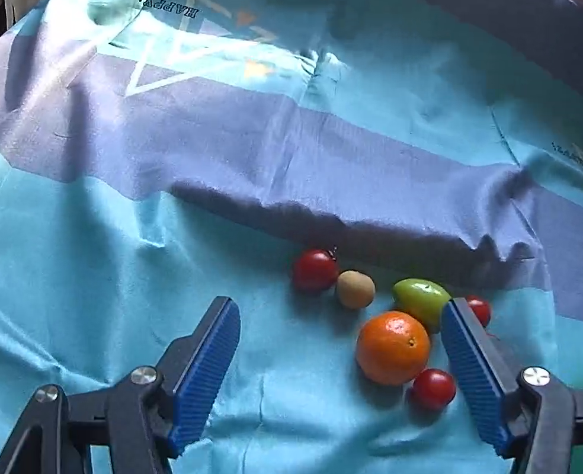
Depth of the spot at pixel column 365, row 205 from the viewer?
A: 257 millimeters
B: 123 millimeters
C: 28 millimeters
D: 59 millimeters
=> A
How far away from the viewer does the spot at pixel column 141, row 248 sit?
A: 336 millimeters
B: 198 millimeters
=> B
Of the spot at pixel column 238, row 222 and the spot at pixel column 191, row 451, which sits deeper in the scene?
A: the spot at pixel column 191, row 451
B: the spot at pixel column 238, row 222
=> B
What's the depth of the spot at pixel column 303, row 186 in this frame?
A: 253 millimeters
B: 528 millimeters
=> A
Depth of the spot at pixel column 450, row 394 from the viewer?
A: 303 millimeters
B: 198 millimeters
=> B
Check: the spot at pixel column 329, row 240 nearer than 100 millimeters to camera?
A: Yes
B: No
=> B
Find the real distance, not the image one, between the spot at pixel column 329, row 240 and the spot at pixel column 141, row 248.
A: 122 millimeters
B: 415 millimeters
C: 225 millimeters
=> A
